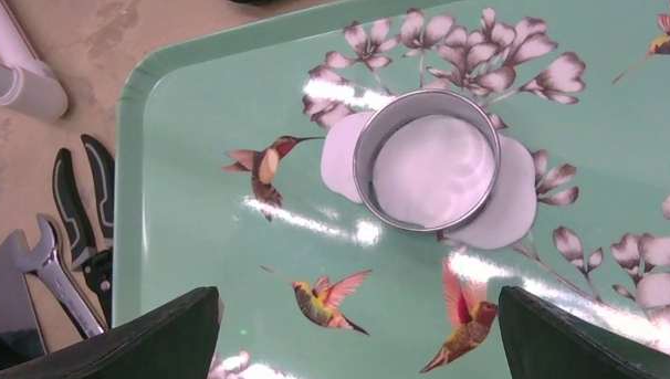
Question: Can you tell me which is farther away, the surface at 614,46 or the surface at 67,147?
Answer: The surface at 67,147.

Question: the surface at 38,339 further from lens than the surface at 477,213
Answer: Yes.

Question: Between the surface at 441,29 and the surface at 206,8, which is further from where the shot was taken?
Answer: The surface at 206,8.

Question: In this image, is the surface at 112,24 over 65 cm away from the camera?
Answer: No.

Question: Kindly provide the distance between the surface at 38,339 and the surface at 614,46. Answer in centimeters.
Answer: 46.5 cm.

